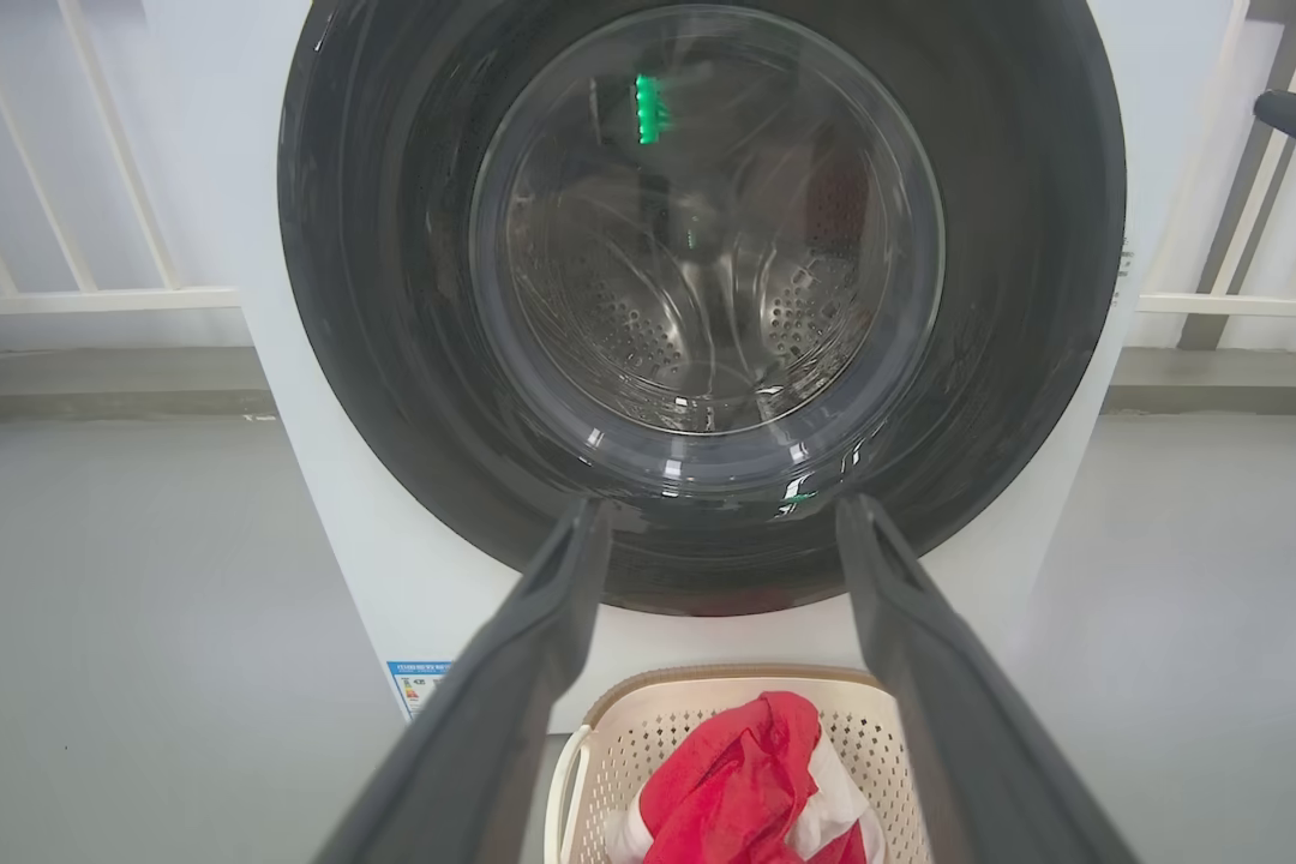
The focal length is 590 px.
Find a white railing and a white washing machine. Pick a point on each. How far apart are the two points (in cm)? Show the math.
White railing: pixel (175, 295), depth ≈ 118.1 cm
White washing machine: pixel (527, 172), depth ≈ 35.7 cm
Gap across the image ≈ 101.7 cm
Depth gap = 118.1 − 35.7 = 82.4 cm
Total distance = √(gap across the image² + depth gap²) = √(101.7² + 82.4²) = 130.9 cm
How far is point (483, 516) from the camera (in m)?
0.413
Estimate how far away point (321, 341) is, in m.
0.353
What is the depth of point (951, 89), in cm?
30.2
